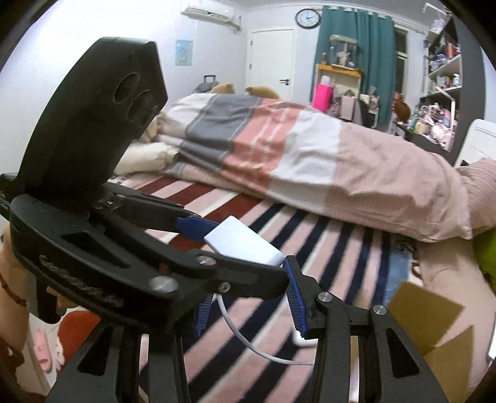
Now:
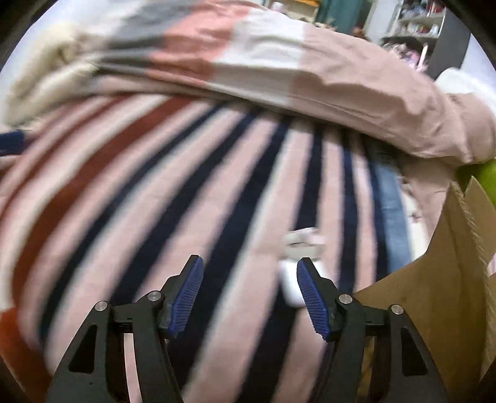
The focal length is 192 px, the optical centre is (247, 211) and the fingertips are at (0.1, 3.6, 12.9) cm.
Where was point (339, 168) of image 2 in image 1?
[354, 262]
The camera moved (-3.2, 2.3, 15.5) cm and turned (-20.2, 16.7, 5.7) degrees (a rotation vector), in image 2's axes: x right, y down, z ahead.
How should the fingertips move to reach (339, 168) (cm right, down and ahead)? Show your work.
In image 1: (354, 262)
Lens distortion: too large to triangulate
Estimated depth ≈ 30.0 cm
Right of the camera ≈ 16.0 cm
Down from the camera ≈ -7.5 cm
Offset = (right, down, depth) − fingertips = (16.0, -7.5, 30.0) − (0.1, 3.6, 12.9) = (15.9, -11.1, 17.1) cm
Between the fingers? no
